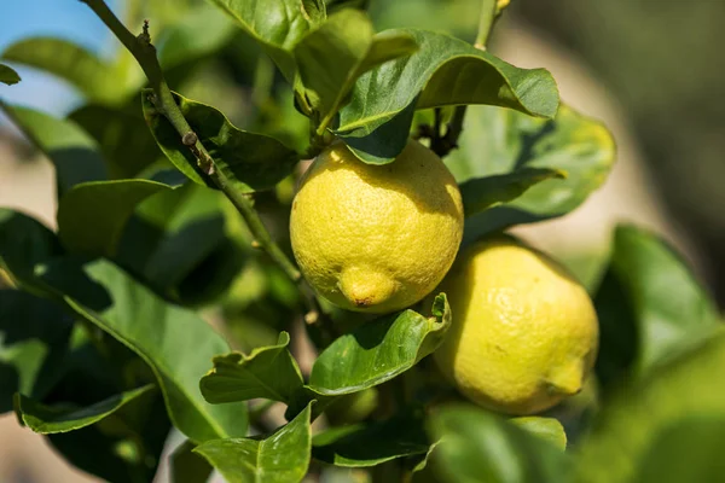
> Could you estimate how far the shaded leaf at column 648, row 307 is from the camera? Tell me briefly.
About 625 millimeters from the camera.
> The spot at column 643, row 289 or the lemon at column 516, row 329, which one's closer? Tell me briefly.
Should be the lemon at column 516, row 329.
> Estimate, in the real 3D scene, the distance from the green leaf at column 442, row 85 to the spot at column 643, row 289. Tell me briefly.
About 236 millimeters.
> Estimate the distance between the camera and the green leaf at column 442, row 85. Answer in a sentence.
It's about 431 millimeters away.
